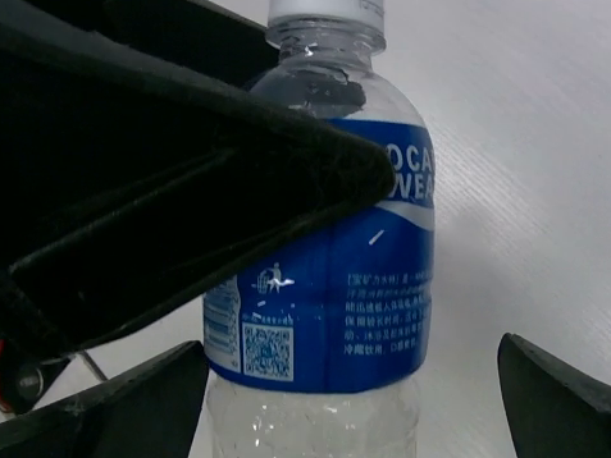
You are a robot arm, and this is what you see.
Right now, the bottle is 23 mm from the gripper tips.
